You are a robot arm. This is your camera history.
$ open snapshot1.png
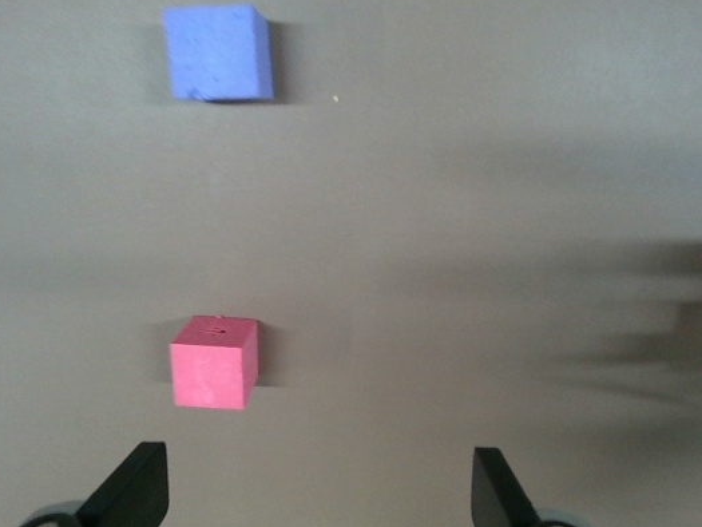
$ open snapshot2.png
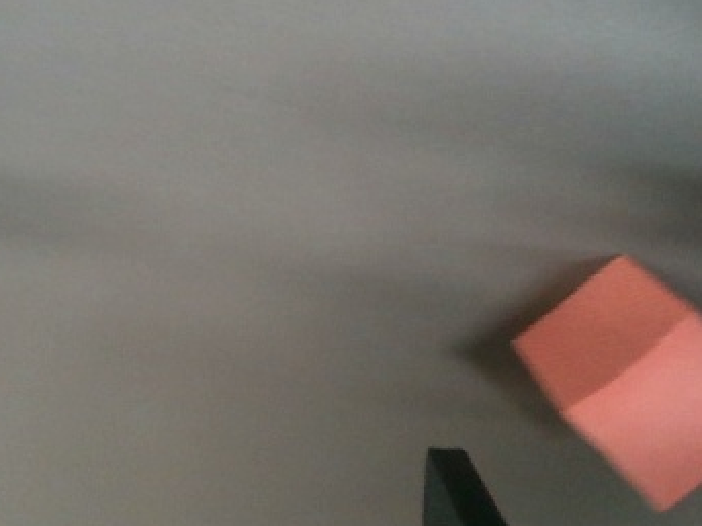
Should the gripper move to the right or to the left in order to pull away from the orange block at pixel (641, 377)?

left

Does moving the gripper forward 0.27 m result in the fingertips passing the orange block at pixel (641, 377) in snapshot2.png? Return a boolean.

True

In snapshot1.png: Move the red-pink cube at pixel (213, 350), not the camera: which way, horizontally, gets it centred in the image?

right

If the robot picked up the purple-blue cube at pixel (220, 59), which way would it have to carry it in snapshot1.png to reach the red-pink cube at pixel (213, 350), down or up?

down

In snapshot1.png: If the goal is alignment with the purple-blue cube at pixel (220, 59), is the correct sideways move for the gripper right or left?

left

